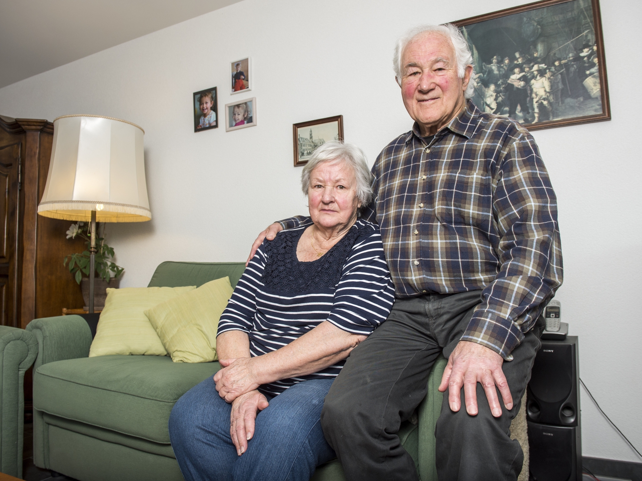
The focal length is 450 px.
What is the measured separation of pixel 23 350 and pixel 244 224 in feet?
3.99

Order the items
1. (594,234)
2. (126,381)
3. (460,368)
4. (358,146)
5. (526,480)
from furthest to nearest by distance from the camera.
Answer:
(358,146) → (594,234) → (126,381) → (526,480) → (460,368)

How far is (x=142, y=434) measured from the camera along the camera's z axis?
1427mm

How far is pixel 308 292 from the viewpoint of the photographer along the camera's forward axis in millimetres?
1298

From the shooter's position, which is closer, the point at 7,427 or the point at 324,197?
the point at 324,197

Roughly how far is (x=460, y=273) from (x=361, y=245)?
0.95 feet

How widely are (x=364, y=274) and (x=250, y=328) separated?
421mm

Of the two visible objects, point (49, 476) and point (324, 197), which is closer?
point (324, 197)

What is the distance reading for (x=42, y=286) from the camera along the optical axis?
2.74 m

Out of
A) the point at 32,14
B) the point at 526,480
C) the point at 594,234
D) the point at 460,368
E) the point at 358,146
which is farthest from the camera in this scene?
the point at 32,14

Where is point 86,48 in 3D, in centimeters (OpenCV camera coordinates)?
(-167, -137, 319)

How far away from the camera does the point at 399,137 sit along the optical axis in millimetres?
1512

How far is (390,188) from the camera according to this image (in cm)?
139

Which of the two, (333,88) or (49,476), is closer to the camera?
(49,476)

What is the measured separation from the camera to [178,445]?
1.19 meters

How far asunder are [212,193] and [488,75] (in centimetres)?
162

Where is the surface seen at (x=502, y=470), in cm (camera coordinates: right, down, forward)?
(35, 45, 89)

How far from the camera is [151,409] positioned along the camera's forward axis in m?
1.41

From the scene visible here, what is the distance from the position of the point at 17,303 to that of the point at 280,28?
2271 millimetres

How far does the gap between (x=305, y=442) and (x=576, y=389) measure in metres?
0.91

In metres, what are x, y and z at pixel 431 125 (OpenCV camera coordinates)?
(0.32, -0.34, 1.34)

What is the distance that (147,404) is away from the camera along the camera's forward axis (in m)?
1.42

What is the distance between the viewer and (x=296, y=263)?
1.39 meters
